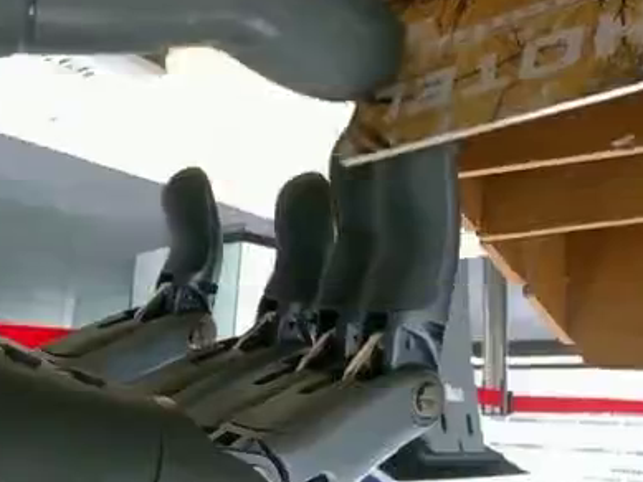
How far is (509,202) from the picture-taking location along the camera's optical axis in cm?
18.0

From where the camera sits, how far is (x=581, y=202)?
0.548 feet

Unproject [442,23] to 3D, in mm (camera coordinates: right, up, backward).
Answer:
(20, 36, -117)

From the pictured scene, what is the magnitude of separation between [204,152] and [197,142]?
1.7 cm

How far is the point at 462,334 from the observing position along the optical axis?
4.946 feet

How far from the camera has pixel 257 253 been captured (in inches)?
120.88

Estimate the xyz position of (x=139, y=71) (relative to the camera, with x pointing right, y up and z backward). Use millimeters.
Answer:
(-73, 68, -296)

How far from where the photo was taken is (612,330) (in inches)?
7.92

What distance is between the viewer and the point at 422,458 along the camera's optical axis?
1317 millimetres

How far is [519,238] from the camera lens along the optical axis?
193 millimetres

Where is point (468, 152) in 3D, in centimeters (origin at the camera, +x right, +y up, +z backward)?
(3.4, 2.0, -16.2)

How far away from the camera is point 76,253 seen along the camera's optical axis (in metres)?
3.328

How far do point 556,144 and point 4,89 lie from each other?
0.254 meters

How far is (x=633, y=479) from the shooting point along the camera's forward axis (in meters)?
4.598
